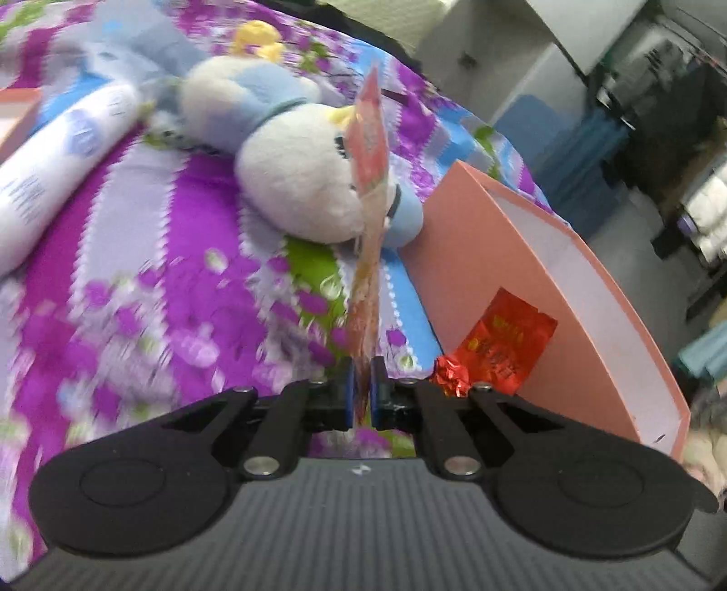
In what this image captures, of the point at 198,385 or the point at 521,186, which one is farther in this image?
the point at 521,186

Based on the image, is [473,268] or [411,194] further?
[411,194]

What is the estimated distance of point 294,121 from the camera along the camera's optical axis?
0.756ft

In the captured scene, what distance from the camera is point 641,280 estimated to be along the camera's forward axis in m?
1.653

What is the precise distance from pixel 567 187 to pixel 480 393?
8.208ft

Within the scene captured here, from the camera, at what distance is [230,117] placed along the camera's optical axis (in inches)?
9.22

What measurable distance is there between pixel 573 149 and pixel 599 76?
2.036ft

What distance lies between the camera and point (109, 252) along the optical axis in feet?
0.582

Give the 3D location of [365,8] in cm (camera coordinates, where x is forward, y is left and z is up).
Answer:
(132.3, -1.2, 142.4)

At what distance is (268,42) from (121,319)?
261 millimetres

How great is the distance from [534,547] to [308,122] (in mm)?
264

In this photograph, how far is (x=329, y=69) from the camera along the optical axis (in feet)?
1.424

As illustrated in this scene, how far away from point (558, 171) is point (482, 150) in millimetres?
1914

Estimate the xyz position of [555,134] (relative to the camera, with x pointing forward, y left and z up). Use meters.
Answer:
(1.406, -0.982, 0.766)

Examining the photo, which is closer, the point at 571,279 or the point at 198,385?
the point at 198,385

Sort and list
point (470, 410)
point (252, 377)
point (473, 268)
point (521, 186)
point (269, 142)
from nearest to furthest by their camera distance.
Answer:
point (470, 410) → point (252, 377) → point (269, 142) → point (473, 268) → point (521, 186)

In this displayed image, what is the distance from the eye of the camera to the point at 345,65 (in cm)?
45.0

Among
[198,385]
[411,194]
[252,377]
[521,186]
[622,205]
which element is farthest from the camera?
[622,205]

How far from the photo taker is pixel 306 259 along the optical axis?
0.272 metres

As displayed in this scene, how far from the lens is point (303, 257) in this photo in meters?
0.271

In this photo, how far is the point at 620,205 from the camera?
5.839 ft

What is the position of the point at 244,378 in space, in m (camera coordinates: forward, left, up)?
(0.181, 0.068, -0.053)

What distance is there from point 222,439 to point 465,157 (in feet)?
2.269
